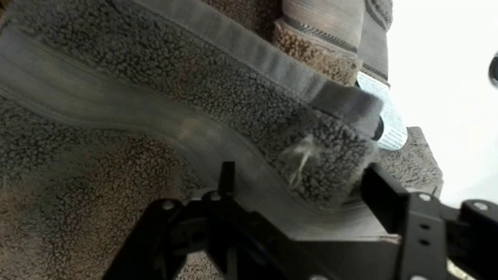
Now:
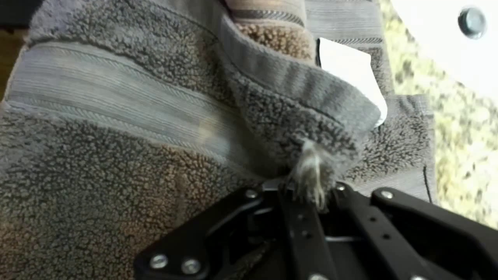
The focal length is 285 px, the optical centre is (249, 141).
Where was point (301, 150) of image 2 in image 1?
moved
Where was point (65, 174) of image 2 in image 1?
out of view
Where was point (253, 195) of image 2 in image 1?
on the gripper
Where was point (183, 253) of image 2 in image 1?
on the gripper
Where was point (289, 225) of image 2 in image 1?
on the gripper
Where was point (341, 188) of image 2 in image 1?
on the gripper
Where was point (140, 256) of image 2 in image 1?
on the gripper
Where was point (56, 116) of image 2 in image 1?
out of view
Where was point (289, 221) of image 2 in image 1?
on the gripper
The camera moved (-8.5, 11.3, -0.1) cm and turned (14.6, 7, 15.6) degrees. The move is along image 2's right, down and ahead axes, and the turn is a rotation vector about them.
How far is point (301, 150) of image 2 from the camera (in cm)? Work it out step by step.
In image 1: it moved, so can't triangulate
Estimated depth ≈ 13.0 cm
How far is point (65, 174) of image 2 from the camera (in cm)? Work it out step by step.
In image 1: out of view, so can't triangulate
Estimated depth ≈ 14.9 cm
